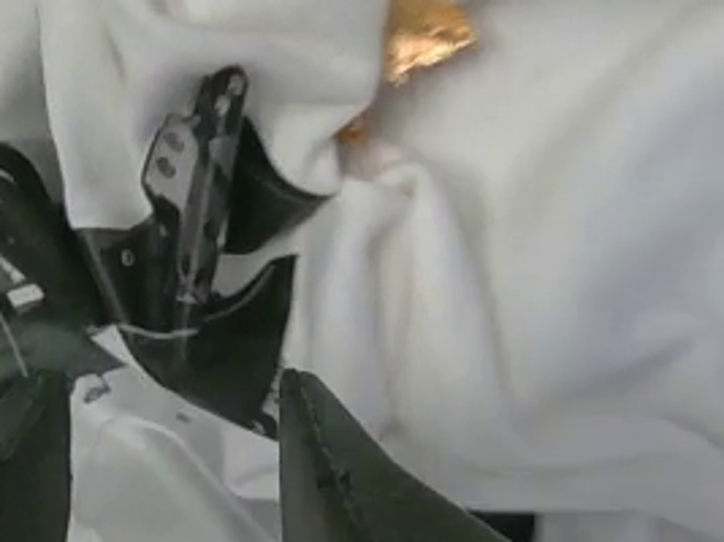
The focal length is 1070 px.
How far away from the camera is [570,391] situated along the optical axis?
0.610 feet

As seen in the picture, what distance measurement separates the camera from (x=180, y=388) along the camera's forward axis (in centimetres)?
19.5

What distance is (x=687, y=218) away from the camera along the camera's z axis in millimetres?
188

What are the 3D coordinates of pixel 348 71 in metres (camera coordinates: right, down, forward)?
(-0.003, -0.035, 0.187)

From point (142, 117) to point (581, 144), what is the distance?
0.252ft

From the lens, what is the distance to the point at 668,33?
7.42 inches

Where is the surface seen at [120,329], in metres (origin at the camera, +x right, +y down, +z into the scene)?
(-0.046, 0.011, 0.199)

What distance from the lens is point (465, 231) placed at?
19.9cm

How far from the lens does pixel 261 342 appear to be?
199 millimetres

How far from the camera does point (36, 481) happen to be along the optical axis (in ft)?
0.39

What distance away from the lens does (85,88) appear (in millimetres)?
192

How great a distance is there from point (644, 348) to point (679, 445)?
0.064ft

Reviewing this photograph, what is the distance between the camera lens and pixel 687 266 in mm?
192

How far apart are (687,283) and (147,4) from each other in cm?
10.5

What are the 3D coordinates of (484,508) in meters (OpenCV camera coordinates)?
(0.021, 0.042, 0.194)

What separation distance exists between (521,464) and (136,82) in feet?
0.31

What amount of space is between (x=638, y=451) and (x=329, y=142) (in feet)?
0.25
